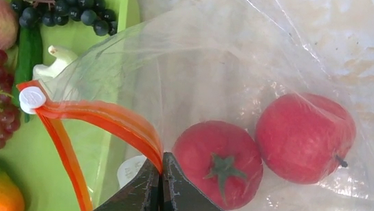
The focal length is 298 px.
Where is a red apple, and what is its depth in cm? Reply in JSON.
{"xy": [304, 137], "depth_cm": 23.7}
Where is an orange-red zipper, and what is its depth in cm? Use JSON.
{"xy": [106, 118], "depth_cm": 13.0}
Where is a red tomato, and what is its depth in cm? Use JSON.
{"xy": [218, 163], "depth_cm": 24.2}
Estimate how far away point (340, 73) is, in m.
0.28
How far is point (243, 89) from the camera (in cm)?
31.9
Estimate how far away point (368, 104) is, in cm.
27.5
